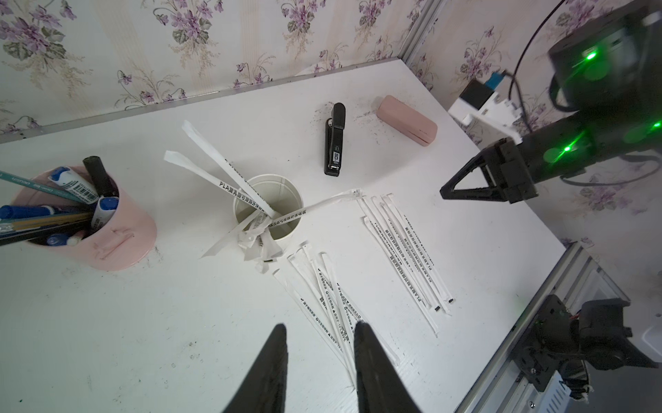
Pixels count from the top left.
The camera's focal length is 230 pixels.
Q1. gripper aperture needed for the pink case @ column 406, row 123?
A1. ~2.8 in

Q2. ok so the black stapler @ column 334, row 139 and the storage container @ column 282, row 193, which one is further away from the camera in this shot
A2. the black stapler

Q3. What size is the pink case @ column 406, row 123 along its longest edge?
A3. ~7.5 in

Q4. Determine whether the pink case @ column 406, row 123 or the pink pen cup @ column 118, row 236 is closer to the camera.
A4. the pink pen cup

